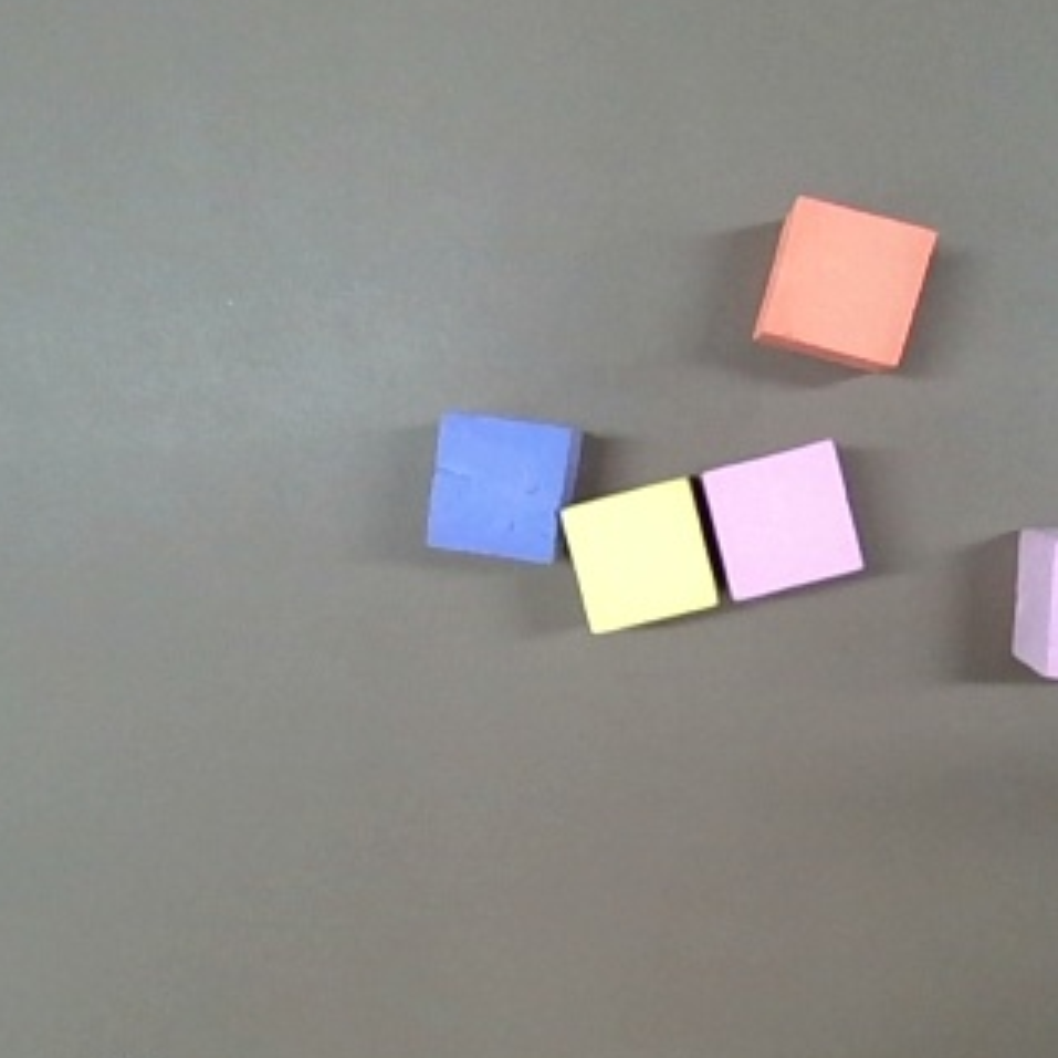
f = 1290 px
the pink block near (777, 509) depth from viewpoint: 57.1 cm.
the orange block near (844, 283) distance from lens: 55.8 cm.
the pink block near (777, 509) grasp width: 5.9 cm.
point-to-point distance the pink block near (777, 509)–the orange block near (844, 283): 10.1 cm.
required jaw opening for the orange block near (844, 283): 6.2 cm.
